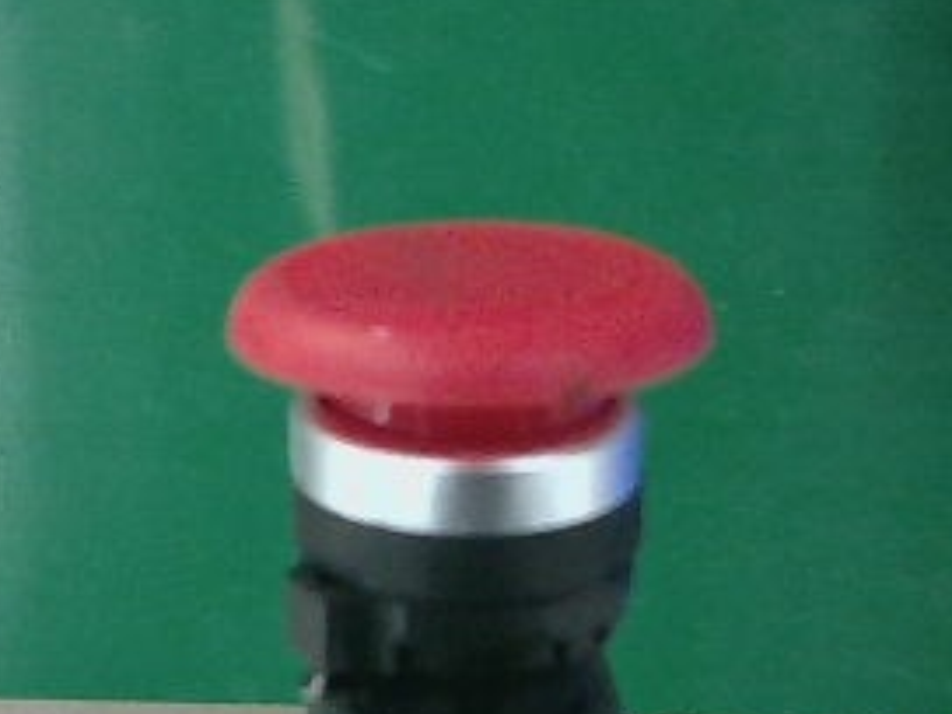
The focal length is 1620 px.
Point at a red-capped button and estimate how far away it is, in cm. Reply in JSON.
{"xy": [442, 334], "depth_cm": 13.0}
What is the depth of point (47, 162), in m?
0.274
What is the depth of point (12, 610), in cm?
29.3
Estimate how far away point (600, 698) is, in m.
0.137
